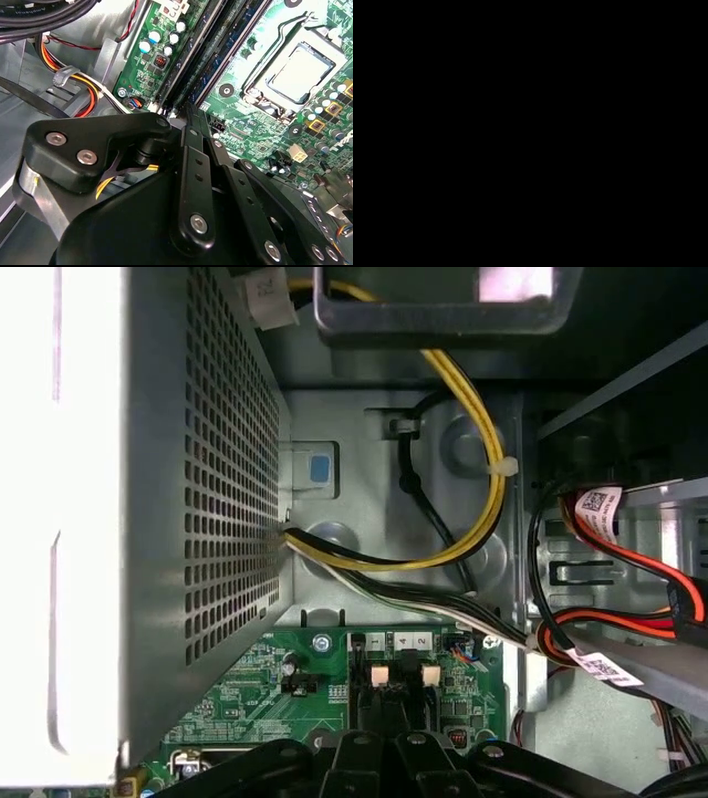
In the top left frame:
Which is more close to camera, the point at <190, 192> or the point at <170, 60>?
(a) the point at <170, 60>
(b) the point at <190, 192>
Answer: b
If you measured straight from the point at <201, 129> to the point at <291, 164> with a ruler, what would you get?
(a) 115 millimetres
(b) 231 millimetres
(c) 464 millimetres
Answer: a
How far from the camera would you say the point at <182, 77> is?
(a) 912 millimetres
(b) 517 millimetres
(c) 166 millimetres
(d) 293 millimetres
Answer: c
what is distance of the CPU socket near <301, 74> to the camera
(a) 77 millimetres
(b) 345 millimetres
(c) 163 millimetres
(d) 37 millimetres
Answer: c
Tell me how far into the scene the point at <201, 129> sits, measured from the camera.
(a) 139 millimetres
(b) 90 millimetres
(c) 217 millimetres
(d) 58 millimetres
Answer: a
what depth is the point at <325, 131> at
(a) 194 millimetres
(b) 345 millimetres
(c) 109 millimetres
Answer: a
